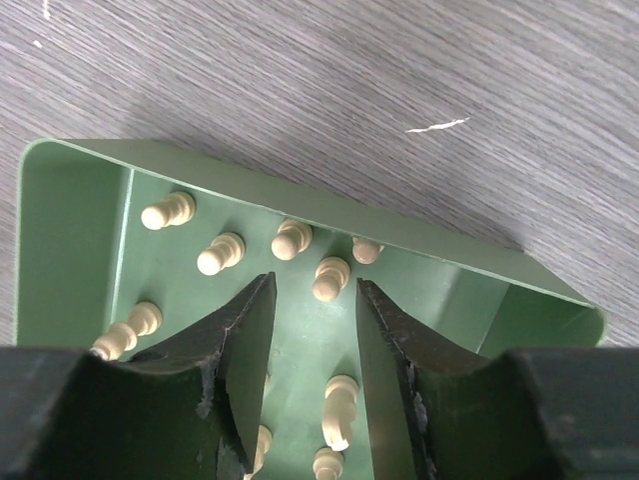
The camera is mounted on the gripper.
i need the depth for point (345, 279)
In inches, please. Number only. 7.2
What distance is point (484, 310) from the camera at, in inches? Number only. 7.1
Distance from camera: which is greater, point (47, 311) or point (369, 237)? point (47, 311)
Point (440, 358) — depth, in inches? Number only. 2.8
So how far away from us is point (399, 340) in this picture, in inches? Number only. 3.3
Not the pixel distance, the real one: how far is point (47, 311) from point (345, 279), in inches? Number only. 5.2
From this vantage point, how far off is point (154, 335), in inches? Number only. 8.4
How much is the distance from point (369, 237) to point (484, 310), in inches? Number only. 3.6
